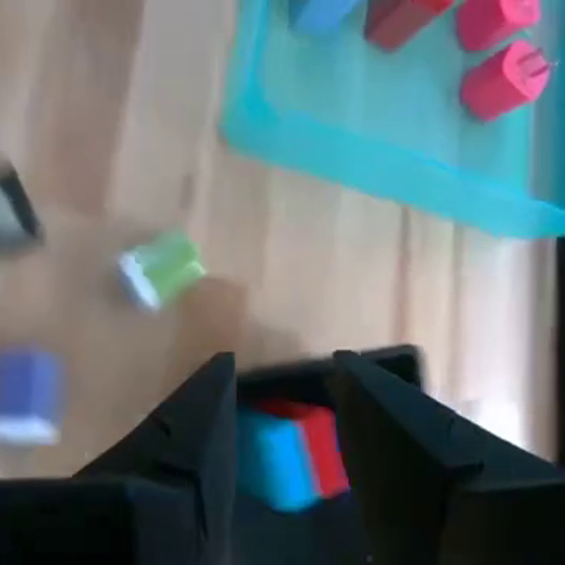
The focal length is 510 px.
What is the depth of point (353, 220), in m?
0.312
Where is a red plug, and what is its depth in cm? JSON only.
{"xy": [506, 83], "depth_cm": 32.9}
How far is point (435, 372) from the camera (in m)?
0.321
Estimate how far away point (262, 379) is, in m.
0.245
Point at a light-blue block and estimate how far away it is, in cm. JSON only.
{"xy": [275, 471], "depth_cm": 20.8}
